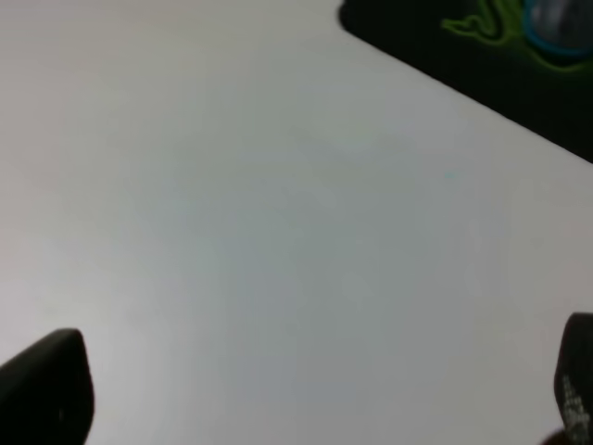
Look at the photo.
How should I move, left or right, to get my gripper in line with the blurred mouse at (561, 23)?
right
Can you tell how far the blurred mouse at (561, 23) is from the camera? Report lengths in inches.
approx. 16.6 inches
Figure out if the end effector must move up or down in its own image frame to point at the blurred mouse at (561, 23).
up
